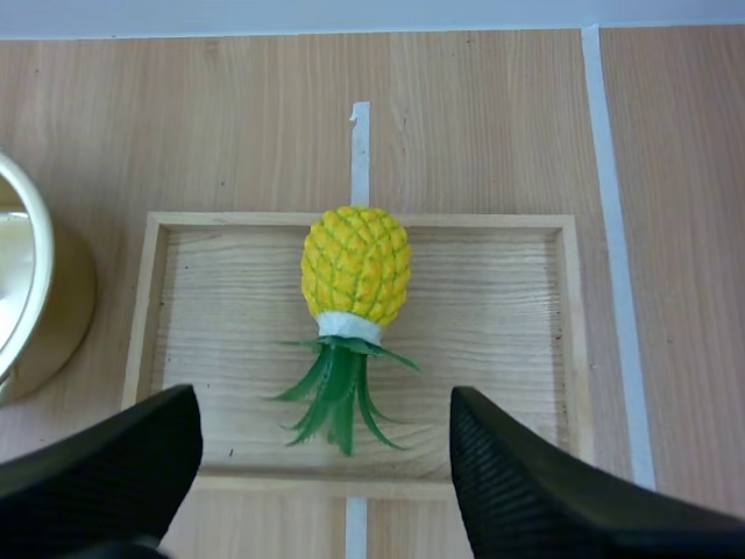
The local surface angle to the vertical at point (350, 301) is 67 deg.
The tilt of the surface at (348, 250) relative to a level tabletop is 5 deg.
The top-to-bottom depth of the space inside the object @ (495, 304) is 15 mm.
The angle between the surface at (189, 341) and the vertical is 90 deg.
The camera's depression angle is 77 deg.
